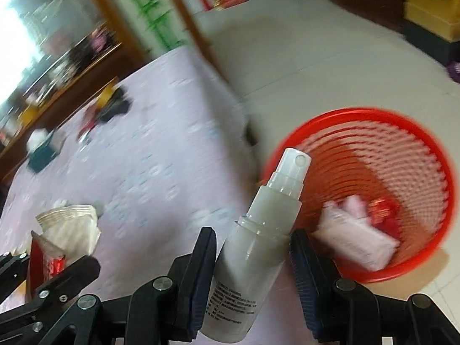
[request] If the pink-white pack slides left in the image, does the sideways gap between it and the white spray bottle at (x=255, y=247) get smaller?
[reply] yes
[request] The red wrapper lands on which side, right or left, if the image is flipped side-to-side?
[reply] left
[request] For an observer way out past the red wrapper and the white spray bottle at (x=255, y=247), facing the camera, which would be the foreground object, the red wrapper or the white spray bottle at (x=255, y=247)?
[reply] the red wrapper
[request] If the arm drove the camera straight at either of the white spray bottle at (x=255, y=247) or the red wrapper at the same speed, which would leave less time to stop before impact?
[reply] the white spray bottle
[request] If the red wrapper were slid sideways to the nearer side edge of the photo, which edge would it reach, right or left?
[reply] right
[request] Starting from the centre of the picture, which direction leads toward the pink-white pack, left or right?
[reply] right
